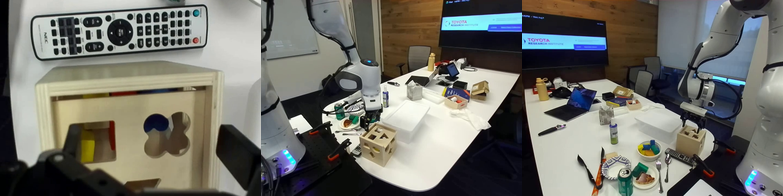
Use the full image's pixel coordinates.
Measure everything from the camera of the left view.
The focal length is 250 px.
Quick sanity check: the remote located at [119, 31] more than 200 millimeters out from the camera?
Yes
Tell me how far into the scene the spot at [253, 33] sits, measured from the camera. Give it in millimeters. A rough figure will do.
352
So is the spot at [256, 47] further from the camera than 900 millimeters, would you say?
No
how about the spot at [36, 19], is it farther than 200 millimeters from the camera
Yes
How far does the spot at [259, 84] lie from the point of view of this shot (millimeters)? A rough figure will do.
253
